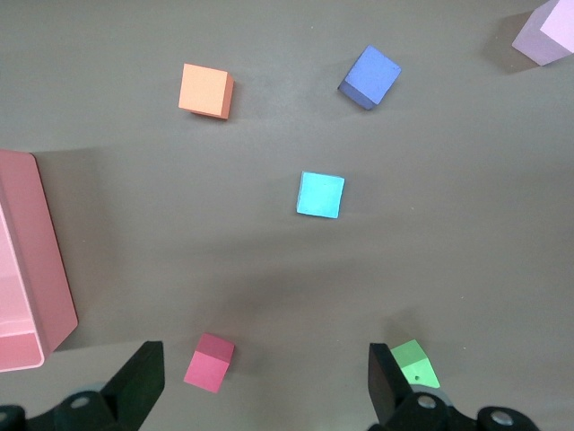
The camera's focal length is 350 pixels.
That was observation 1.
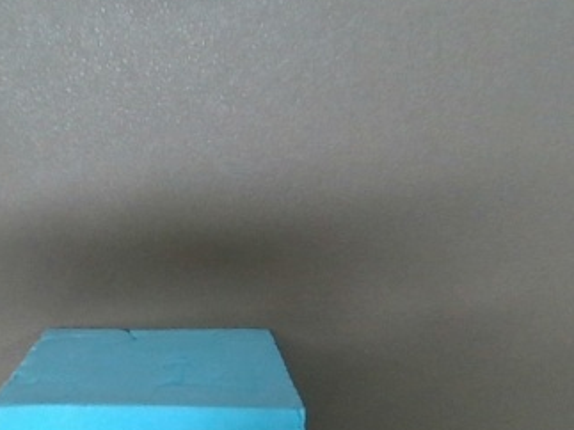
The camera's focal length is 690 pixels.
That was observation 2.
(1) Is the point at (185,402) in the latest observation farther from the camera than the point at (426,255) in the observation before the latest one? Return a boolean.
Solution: false
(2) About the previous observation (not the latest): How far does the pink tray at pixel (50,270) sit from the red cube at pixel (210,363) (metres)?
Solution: 0.291 m
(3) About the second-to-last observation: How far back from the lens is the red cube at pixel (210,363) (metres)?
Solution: 0.557 m
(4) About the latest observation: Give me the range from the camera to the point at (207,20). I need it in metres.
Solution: 0.176 m
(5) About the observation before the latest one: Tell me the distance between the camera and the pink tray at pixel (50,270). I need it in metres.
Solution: 0.541 m
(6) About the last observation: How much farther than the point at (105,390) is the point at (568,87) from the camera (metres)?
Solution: 0.063 m
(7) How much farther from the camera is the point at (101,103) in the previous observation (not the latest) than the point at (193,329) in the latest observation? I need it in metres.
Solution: 0.353 m
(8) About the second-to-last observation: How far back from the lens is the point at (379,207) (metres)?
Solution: 0.574 m
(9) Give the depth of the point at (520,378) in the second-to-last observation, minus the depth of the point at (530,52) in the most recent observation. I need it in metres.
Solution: 0.446 m
